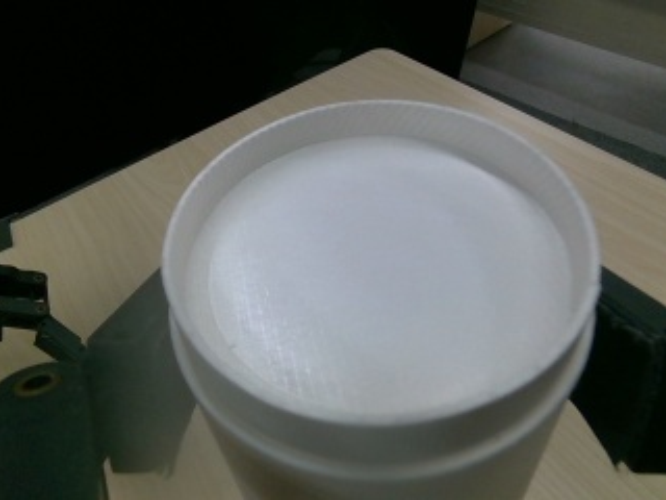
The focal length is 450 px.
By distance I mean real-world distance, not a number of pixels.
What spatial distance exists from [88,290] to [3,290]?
5.32 inches

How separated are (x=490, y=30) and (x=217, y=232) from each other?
7.078 ft

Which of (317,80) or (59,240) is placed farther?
(317,80)

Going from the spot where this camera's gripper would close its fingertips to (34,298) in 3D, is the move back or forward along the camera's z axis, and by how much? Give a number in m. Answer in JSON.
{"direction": "forward", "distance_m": 0.162}

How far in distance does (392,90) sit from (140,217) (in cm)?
33.3

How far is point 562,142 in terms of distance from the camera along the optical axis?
46.8cm

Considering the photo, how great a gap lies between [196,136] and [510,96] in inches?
58.84

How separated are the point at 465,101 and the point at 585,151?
0.147m

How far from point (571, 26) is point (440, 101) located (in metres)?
1.212

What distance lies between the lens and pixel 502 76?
1.786 m

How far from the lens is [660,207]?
0.398 meters

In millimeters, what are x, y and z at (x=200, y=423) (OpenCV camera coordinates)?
(-91, 119, 311)

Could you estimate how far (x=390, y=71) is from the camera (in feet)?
1.944

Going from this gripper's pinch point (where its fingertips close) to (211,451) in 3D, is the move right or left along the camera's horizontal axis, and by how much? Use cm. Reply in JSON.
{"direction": "left", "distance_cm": 9.0}

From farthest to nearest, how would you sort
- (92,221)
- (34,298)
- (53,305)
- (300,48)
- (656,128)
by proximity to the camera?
1. (656,128)
2. (300,48)
3. (92,221)
4. (53,305)
5. (34,298)

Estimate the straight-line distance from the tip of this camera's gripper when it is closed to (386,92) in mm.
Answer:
494

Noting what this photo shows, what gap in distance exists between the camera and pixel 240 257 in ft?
0.257

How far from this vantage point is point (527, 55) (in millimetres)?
1855

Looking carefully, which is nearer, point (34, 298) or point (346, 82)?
point (34, 298)

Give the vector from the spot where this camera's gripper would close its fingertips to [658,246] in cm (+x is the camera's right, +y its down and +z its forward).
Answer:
(26.1, -0.9, 25.8)

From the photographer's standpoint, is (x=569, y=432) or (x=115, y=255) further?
(x=115, y=255)

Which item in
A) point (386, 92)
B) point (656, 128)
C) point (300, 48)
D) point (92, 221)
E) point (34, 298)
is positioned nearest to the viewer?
point (34, 298)

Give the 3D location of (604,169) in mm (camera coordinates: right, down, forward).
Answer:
(265, -78, 436)

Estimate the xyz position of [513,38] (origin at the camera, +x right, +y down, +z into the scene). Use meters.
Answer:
(0.782, -0.918, 1.944)

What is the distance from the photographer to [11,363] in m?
0.360

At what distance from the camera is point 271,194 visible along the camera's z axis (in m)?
0.087

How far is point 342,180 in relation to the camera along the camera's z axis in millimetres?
88
